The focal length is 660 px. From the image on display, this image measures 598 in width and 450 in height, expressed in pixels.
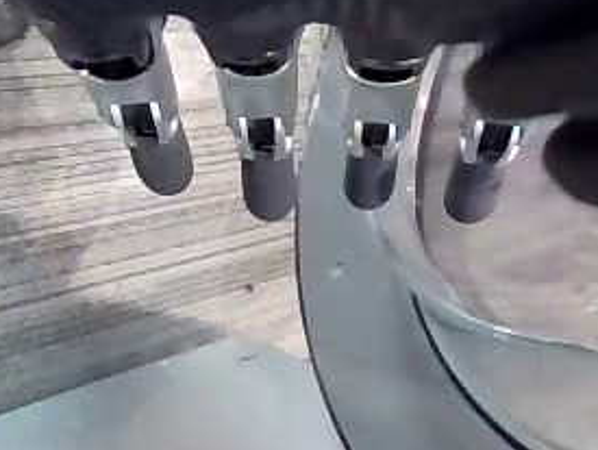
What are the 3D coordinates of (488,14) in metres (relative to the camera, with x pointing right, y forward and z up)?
(0.019, 0.066, 0.021)

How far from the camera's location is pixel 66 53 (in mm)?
118

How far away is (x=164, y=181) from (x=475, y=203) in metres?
0.08

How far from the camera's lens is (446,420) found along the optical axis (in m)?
0.33

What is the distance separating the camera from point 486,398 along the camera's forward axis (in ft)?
1.03

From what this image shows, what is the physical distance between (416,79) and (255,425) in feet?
1.39

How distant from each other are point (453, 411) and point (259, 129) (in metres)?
0.22

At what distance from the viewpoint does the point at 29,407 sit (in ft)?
1.92

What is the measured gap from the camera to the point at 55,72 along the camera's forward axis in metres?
0.56

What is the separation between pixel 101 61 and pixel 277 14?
4.2 centimetres

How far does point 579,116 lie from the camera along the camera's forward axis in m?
0.07

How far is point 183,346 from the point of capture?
2.247 feet

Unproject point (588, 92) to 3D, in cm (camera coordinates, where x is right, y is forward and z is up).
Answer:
(2.8, 6.2, 1.3)

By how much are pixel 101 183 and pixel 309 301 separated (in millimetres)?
280

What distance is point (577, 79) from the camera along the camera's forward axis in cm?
6.3

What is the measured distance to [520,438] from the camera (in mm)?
303

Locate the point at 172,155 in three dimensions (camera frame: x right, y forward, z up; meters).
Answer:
(-0.031, 0.174, 0.017)
